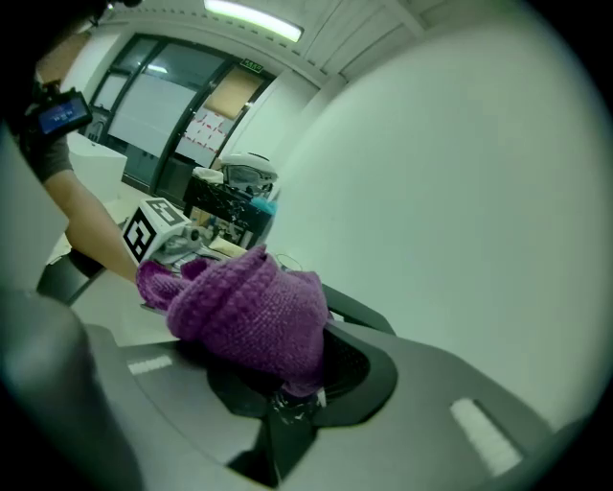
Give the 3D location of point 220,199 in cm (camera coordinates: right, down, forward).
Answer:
(-48.5, -25.2, 72.1)

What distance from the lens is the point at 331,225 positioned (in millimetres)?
360

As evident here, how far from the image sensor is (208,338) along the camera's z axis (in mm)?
51

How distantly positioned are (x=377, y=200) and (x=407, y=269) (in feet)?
0.504

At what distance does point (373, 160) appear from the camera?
32.7cm

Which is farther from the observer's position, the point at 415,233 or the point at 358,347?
the point at 415,233

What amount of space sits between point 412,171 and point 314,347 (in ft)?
1.019

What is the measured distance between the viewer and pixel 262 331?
61 mm

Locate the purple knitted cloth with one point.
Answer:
[251,308]

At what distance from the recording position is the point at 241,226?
0.817m

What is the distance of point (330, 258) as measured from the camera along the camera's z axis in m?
0.313

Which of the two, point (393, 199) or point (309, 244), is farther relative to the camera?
point (309, 244)

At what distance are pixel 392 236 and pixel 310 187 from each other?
1.554ft

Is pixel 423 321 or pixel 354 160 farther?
pixel 354 160

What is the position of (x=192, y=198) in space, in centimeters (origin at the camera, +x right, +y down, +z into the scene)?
(-63.9, -26.0, 65.6)

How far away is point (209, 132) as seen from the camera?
1632mm

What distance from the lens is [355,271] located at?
244 mm

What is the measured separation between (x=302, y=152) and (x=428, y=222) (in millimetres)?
1258
